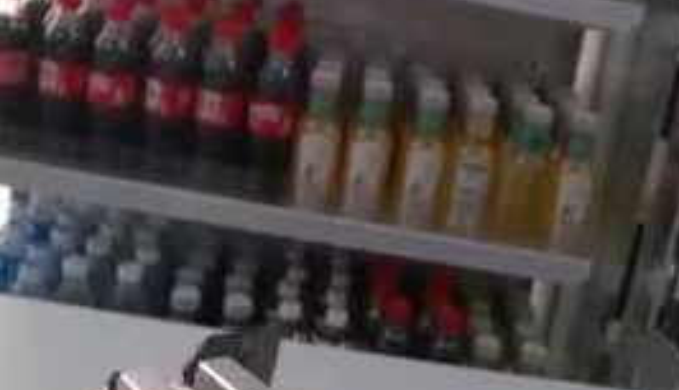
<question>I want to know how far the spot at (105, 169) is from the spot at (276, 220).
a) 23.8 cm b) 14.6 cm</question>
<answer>a)</answer>
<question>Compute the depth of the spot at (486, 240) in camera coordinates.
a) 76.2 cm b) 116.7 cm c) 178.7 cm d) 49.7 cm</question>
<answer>b)</answer>
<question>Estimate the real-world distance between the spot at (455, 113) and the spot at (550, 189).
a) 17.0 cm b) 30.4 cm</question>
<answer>a)</answer>
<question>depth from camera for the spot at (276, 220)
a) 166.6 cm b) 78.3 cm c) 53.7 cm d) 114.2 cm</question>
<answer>d)</answer>
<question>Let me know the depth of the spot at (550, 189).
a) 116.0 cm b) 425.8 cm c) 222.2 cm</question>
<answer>a)</answer>
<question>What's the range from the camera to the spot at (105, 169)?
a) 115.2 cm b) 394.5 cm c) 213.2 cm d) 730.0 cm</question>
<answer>a)</answer>
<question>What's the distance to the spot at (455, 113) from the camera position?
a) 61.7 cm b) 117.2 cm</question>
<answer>b)</answer>
